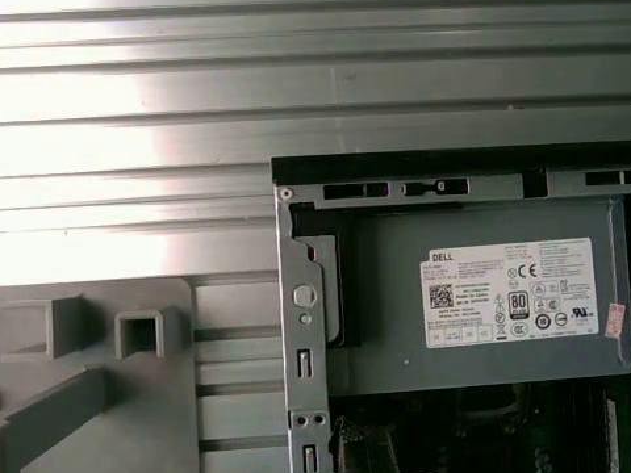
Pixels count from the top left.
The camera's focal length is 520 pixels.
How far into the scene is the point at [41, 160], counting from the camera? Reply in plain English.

Roughly 38.5 cm.

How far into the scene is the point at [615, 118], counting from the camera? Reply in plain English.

Roughly 38.8 cm.

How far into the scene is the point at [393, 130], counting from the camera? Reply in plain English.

Roughly 38.7 cm.

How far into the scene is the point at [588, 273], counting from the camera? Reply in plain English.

Roughly 22.4 cm.

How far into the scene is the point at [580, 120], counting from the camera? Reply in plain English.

Roughly 38.8 cm.

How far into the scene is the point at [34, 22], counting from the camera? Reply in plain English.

Roughly 38.9 cm.

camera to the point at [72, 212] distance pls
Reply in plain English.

About 38.3 cm.

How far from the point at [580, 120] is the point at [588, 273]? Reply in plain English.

My estimate is 21.1 cm.

